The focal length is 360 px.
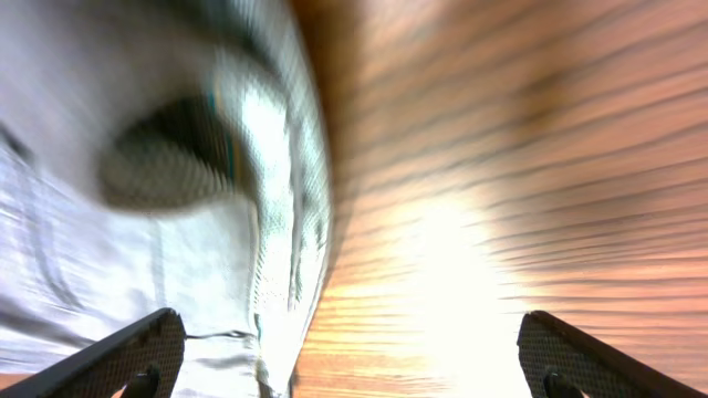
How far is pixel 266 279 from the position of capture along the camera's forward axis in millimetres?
180

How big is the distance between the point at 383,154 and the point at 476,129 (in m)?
0.034

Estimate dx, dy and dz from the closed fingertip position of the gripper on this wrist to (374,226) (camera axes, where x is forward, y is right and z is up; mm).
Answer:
(59, 10, 23)

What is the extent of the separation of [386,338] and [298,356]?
0.213 feet

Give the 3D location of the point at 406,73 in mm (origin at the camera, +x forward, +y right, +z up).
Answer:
(117, 18, 40)

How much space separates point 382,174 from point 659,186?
9.2cm

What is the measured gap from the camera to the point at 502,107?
0.115 meters

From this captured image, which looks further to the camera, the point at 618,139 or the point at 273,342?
the point at 273,342

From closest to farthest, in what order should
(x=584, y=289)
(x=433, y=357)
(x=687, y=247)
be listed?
1. (x=687, y=247)
2. (x=584, y=289)
3. (x=433, y=357)

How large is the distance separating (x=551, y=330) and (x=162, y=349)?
9.1 cm

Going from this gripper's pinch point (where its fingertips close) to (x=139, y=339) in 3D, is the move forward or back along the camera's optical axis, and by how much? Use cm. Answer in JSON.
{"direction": "back", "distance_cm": 1.9}

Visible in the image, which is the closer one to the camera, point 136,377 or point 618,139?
point 136,377

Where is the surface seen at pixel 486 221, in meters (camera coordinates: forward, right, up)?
(0.140, 0.053, -0.009)

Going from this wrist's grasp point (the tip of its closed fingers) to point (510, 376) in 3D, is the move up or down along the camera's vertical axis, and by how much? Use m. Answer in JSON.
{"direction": "down", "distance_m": 0.059}

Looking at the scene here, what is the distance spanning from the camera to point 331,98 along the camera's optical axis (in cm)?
12.8

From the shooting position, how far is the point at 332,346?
21.0cm

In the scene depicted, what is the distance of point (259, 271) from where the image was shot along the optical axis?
17.8 cm

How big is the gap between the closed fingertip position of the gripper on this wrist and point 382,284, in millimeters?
79

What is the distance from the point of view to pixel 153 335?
0.081 metres

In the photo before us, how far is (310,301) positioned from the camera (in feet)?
0.615

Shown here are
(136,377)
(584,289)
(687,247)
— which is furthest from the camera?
(584,289)

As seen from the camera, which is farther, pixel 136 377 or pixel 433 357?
pixel 433 357

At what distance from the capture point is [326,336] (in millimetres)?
206

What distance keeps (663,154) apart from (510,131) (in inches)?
1.82

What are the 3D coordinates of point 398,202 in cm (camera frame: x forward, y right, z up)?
(14.5, 1.9, -0.2)

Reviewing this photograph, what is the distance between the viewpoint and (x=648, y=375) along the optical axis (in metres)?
0.060

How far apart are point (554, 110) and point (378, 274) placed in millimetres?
100
